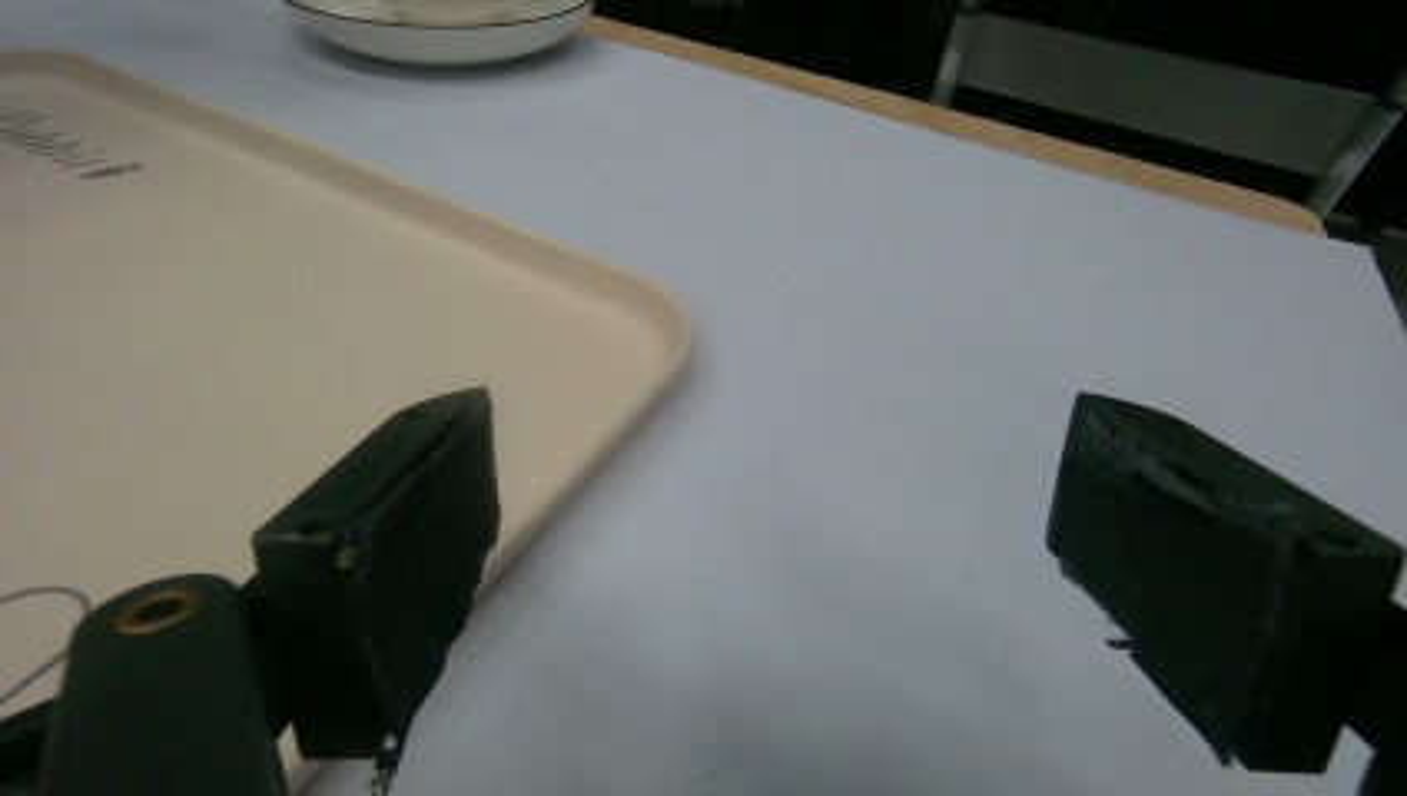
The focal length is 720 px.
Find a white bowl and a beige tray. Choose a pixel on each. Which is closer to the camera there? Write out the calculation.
White bowl: at (413, 41), depth: about 36.6 cm
Beige tray: at (250, 296), depth: about 23.8 cm
Compare the depths: 23.8 < 36.6
Closer to the camera: beige tray
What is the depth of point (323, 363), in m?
0.218
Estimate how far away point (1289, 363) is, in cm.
26.3
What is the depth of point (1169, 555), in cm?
7.3
